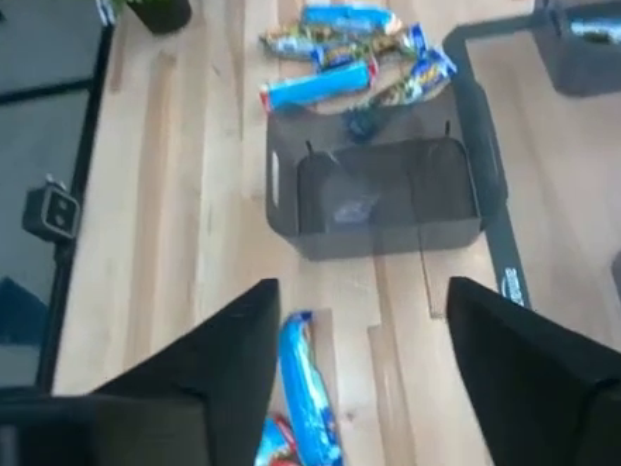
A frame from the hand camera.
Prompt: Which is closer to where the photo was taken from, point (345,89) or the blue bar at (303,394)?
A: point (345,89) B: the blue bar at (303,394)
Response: B

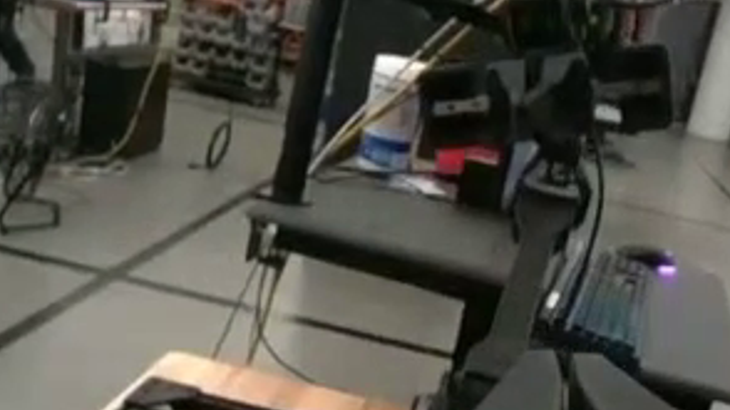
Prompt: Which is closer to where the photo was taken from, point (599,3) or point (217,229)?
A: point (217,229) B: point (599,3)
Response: B

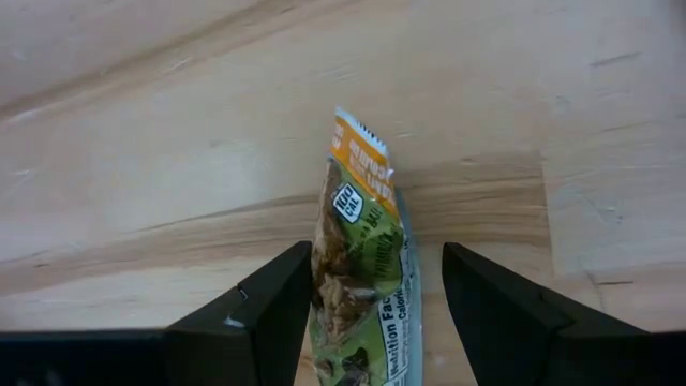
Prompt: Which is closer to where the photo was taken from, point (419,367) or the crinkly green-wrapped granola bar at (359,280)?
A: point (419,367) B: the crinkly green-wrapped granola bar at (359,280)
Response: B

